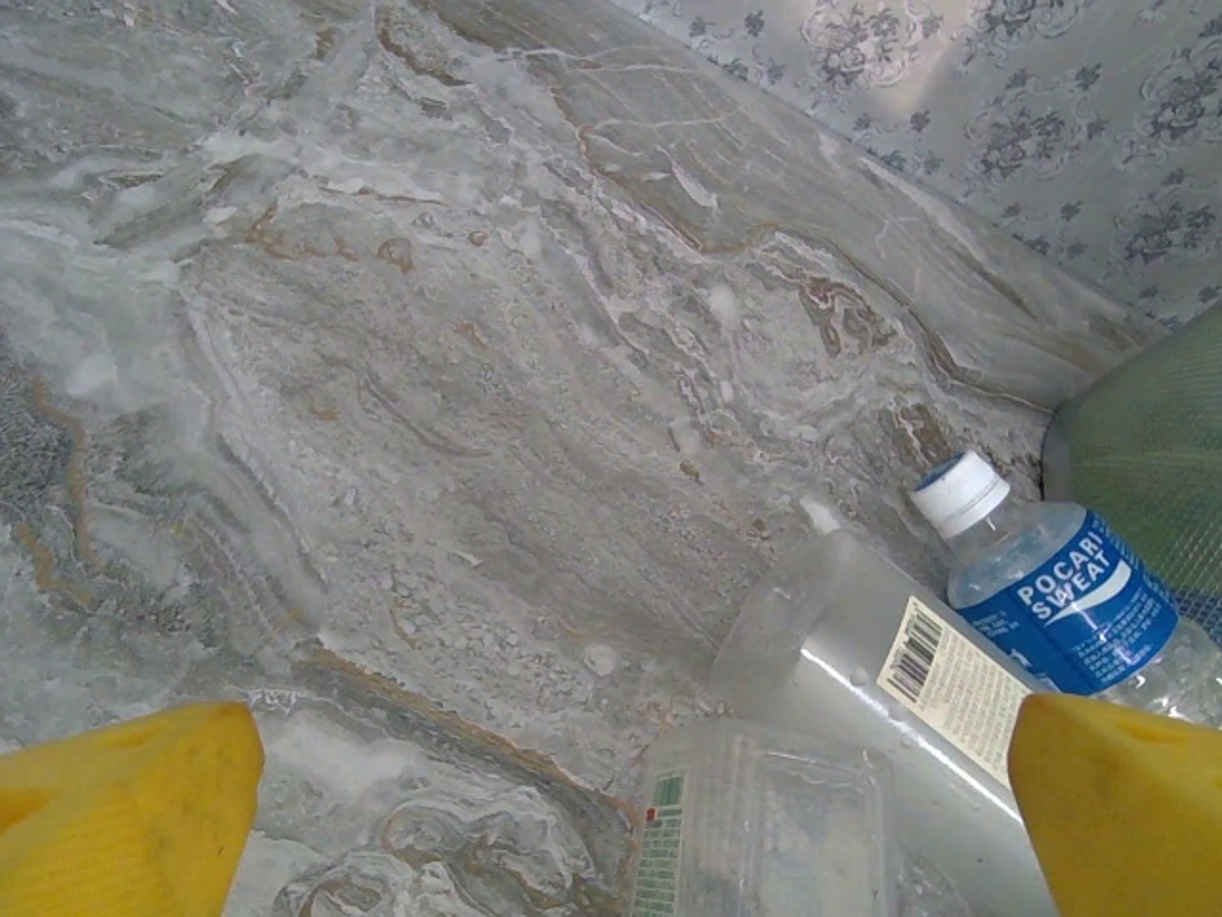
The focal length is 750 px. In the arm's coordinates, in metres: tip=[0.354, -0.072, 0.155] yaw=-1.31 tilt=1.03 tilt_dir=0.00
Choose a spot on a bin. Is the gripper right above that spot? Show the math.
Bin: at (1146, 440)
Going straight down, the gripper lands at: (431, 826)
Gap right in the picture ~ 0.268 m
Gap up in the picture ~ 0.150 m
Picture right, in the arm's axes = (cos(yaw), sin(yaw)) = (cos(-1.31), sin(-1.31)) = (0.258, -0.966)
Picture up, in the arm's axes = (-sin(yaw), cos(yaw)) = (0.966, 0.258)
Move = gap right * picture right + gap up * picture up = 0.268 * (0.258, -0.966) + 0.150 * (0.966, 0.258) = (0.214, -0.220) m
Goal = tip + move = (0.354, -0.072) + (0.214, -0.220) = (0.568, -0.292) m
Distance to move = sqrt(0.214**2 + (-0.220)**2) = 0.307 m
Lined up (within 0.02 m)? 0.307 >= 0.02, so no
